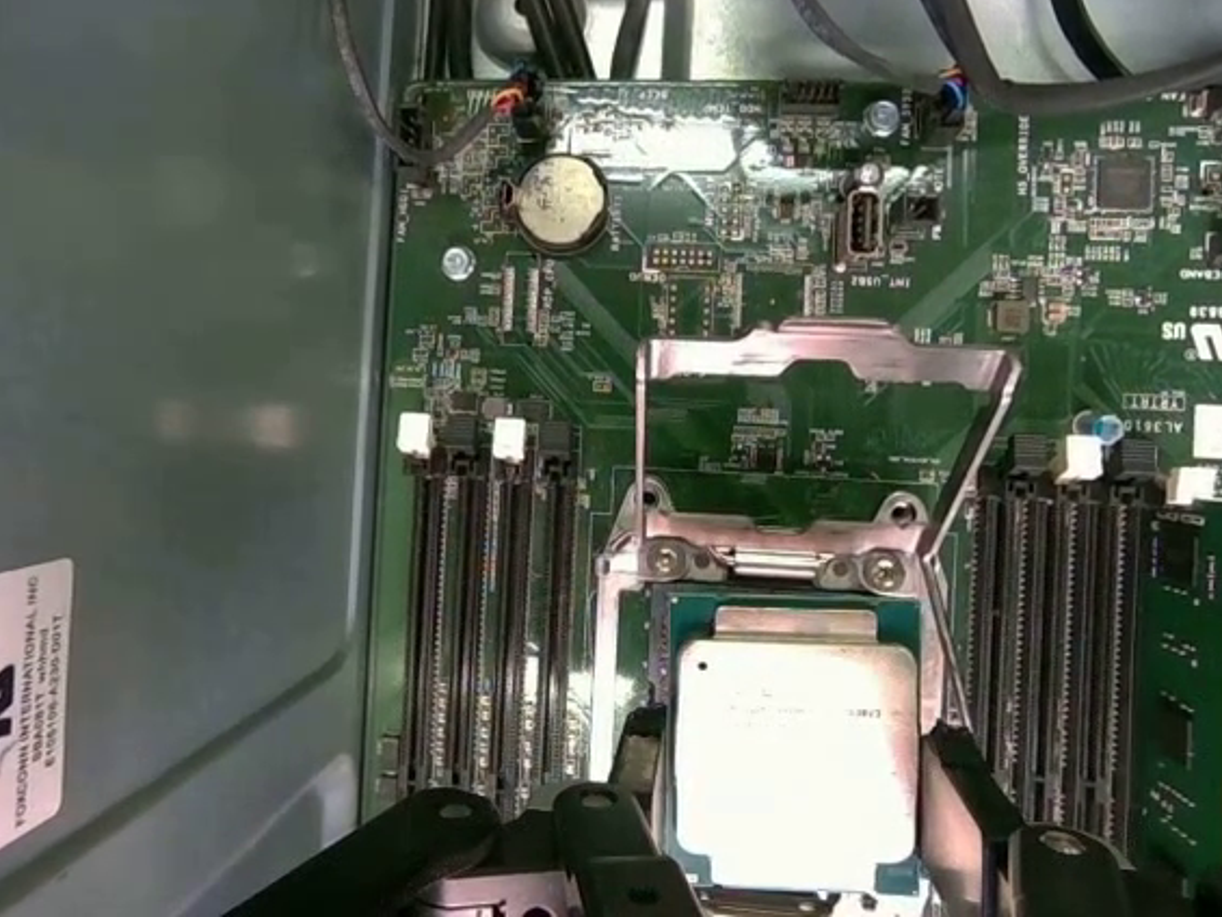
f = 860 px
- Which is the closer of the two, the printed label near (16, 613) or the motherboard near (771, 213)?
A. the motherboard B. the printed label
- B. the printed label
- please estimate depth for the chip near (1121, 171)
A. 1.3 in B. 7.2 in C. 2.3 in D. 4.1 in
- B. 7.2 in
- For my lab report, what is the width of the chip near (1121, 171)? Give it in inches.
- 0.5 in
